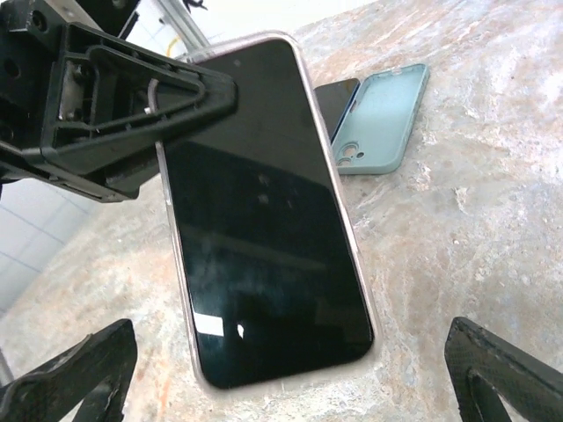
[request] how far left or right do the fingers have to go to be in line with the dark phone
Measure in meters. Tell me briefly.
[reply] Something like 0.057 m right.
[request] For alignment with the teal empty case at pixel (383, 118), what lateral step should the arm take? Measure in meters. Tell me briefly.
[reply] Just about 0.095 m right.
[request] Is it an upward or downward move in the gripper's image to point at the dark phone? Tell me briefly.
[reply] Up, in the image.
